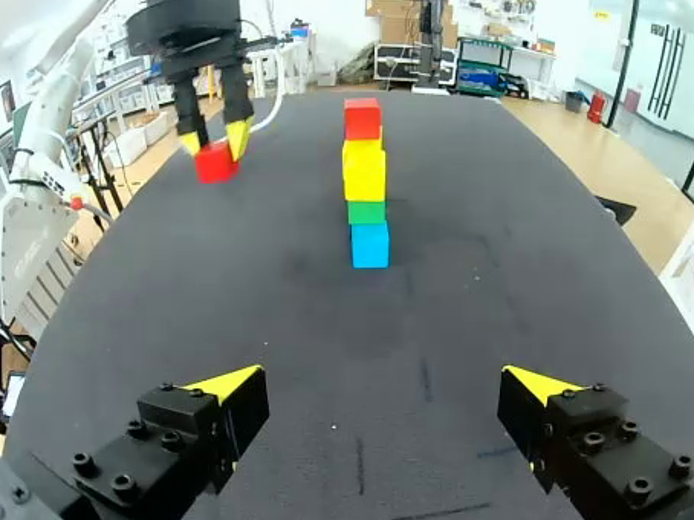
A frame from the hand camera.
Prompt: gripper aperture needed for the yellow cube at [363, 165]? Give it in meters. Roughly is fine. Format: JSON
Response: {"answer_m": 0.03}

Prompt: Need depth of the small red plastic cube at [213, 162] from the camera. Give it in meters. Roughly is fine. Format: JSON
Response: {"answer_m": 0.24}

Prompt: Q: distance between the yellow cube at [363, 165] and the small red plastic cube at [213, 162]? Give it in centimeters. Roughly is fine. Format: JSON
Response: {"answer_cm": 14}

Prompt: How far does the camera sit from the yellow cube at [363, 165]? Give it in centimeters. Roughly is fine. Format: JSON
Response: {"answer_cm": 23}

